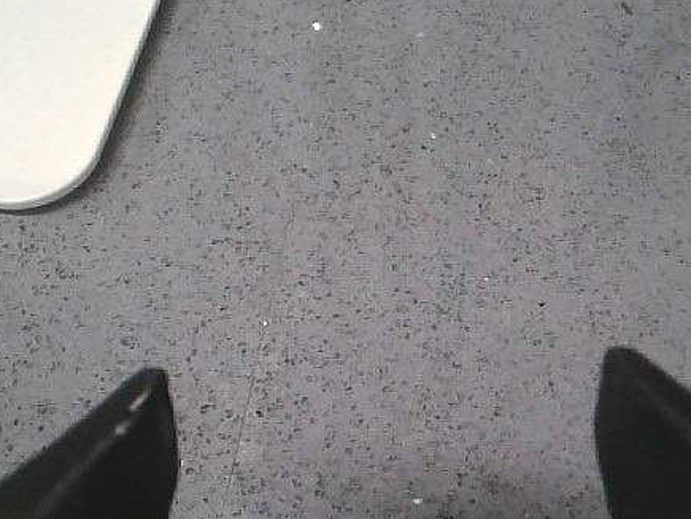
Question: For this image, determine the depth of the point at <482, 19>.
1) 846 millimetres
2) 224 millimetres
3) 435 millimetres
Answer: 3) 435 millimetres

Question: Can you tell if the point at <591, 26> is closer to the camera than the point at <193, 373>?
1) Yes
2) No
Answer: 2) No

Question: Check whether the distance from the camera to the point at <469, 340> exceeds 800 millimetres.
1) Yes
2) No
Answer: 2) No

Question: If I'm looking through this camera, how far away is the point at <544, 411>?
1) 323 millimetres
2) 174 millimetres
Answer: 1) 323 millimetres

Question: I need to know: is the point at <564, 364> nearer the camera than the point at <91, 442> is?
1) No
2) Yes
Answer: 1) No

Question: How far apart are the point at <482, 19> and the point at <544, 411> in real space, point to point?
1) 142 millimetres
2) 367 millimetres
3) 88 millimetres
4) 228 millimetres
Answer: 4) 228 millimetres

